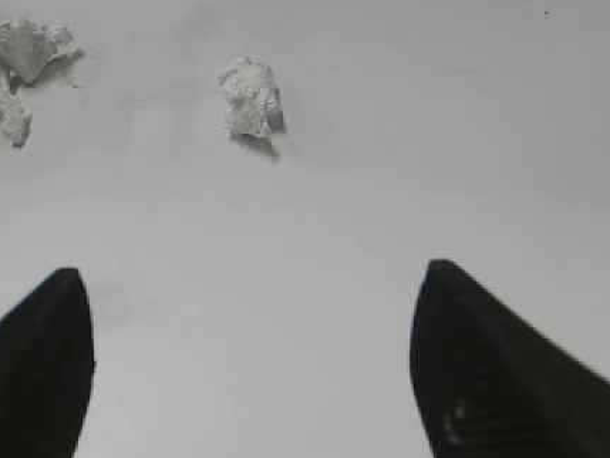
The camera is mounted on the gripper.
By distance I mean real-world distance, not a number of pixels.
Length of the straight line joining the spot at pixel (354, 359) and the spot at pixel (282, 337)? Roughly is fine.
The Euclidean distance from the spot at pixel (354, 359) to the spot at pixel (282, 337) measures 4 centimeters.

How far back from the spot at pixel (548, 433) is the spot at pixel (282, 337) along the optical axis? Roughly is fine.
Relative to the spot at pixel (548, 433), the spot at pixel (282, 337) is further back by 26 centimeters.

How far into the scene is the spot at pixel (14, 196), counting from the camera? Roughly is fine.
Seen from the camera, the spot at pixel (14, 196) lies at a depth of 38 centimeters.

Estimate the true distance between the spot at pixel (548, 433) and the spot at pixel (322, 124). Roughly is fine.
The vector from the spot at pixel (548, 433) to the spot at pixel (322, 124) has a length of 35 centimeters.

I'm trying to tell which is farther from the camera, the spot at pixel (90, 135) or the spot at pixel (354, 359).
Checking the spot at pixel (90, 135) against the spot at pixel (354, 359), the farther from the camera turns out to be the spot at pixel (90, 135).

